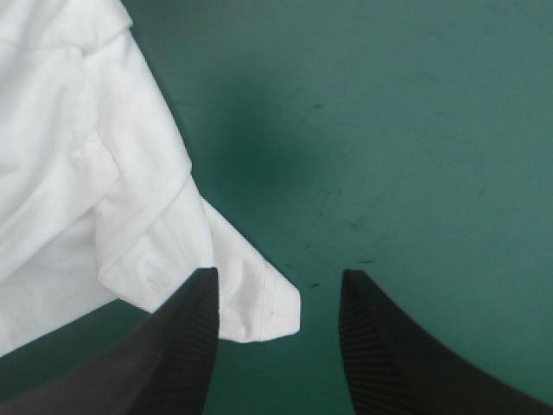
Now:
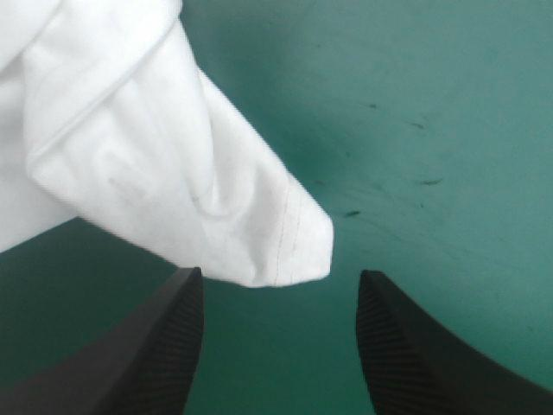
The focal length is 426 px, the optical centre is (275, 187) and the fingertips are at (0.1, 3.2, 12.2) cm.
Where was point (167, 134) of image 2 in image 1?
[183, 245]
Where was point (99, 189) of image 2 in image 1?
[141, 285]
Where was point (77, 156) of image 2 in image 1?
[127, 265]
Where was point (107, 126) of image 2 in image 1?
[146, 245]
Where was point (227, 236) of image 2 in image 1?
[224, 307]
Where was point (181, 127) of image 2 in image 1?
[192, 240]
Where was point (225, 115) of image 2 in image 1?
[221, 226]
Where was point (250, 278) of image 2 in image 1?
[241, 336]
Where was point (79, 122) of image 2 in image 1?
[131, 246]
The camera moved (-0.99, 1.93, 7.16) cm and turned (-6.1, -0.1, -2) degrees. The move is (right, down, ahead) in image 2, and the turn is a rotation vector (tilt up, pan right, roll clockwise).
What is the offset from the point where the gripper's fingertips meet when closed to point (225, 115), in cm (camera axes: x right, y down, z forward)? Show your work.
In image 1: (221, 226)
Lens distortion: small
With the camera's turn undone = (221, 226) rotated by (6.1, 0.1, 2) degrees = (221, 179)
Shift in y = 179 - 115 = 64 px
Pixels from centre = 179 - 187 = -8 px
Depth = (focal length * move down - pixels from centre * move ahead) / shift = (426 * 1.93 - (-8) * 7.16) / 64 = (822.18 - (-57.28)) / 64 = 879.46 / 64 = 13.7 cm
Right of the camera = (x - centre x) * depth / focal length = (225 - 275) * 13.7 / 426 = -1.6 cm
Down from the camera = (y - centre y) * depth / focal length = (115 - 187) * 13.7 / 426 = -2.3 cm
From the fingertips = (right, down, depth) - fingertips = (-1.6, -2.3, 13.7) - (0.1, 3.2, 12.2) = (-1.7, -5.5, 1.5) cm
Between the fingers? no
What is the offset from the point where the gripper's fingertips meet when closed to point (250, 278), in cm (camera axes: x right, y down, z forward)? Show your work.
In image 1: (241, 336)
Lens distortion: small, but there's too little parallax to triangulate reliably
Depth ~ 16.3 cm
Right of the camera = (x - centre x) * depth / focal length = (250 - 275) * 16.3 / 426 = -1.0 cm
Down from the camera = (y - centre y) * depth / focal length = (278 - 187) * 16.3 / 426 = 3.5 cm
From the fingertips = (right, down, depth) - fingertips = (-1.0, 3.5, 16.3) - (0.1, 3.2, 12.2) = (-1.1, 0.3, 4.1) cm
Between the fingers? no
